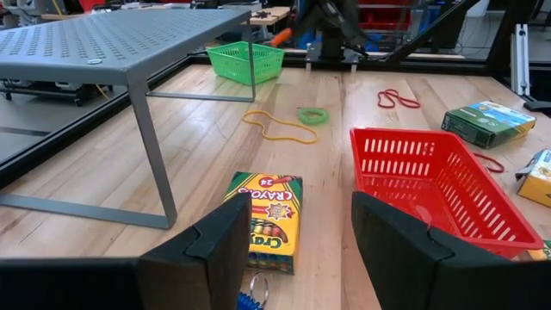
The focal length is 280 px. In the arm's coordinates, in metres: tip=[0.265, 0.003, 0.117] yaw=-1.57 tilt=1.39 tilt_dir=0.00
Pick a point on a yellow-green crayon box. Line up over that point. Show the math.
Yellow-green crayon box: pixel (269, 218)
Going straight down, the gripper lands: below the picture
Gap right in the picture ~ -0.021 m
Gap up in the picture ~ 0.099 m
Picture right, in the arm's axes = (cos(yaw), sin(yaw)) = (cos(-1.57), sin(-1.57)) = (0.001, -1.000)
Picture up, in the arm's axes = (-sin(yaw), cos(yaw)) = (1.000, 0.001)
Move = gap right * picture right + gap up * picture up = -0.021 * (0.001, -1.000) + 0.099 * (1.000, 0.001) = (0.099, 0.021) m
Target = tip + move = (0.265, 0.003) + (0.099, 0.021) = (0.364, 0.024) m
Distance to move = sqrt(0.099**2 + 0.021**2) = 0.101 m
Lined up to begin with (within 0.02 m)? 0.101 >= 0.02, so no
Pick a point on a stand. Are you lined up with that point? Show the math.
Stand: pixel (102, 43)
Going straight down, the gripper lands: below the picture
Gap right in the picture ~ -0.168 m
Gap up in the picture ~ 0.182 m
Picture right, in the arm's axes = (cos(yaw), sin(yaw)) = (cos(-1.57), sin(-1.57)) = (0.001, -1.000)
Picture up, in the arm's axes = (-sin(yaw), cos(yaw)) = (1.000, 0.001)
Move = gap right * picture right + gap up * picture up = -0.168 * (0.001, -1.000) + 0.182 * (1.000, 0.001) = (0.182, 0.168) m
Target = tip + move = (0.265, 0.003) + (0.182, 0.168) = (0.447, 0.171) m
Distance to move = sqrt(0.182**2 + 0.168**2) = 0.248 m
Lined up (within 0.02 m)? 0.248 >= 0.02, so no
